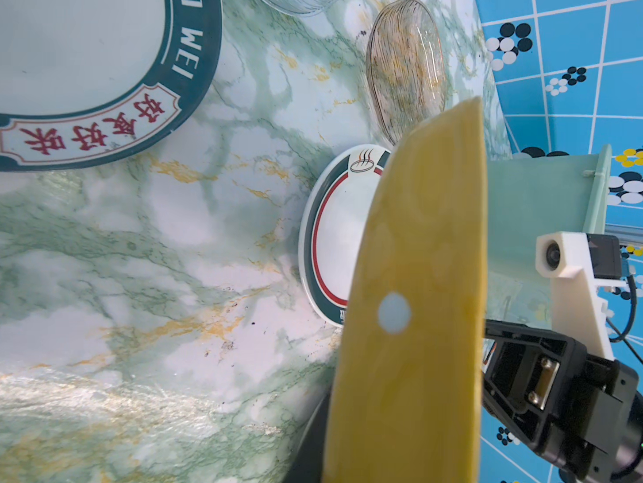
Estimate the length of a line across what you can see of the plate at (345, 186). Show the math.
True size ≈ 15.6 cm
Edge pixels: (313, 305), (357, 146)
Apparent size = √((357 − 313)² + (305 − 146)²) = 165 px
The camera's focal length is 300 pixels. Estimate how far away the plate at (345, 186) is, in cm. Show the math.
Depth = focal length × true size / apparent size = 300 × 15.6 / 165 = 28.4 cm
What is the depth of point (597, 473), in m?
0.16
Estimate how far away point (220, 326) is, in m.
0.23
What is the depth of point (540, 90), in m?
0.59
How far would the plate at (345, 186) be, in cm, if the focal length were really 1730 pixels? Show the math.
Depth = focal length × true size / apparent size = 1730 × 15.6 / 165 = 163.6 cm
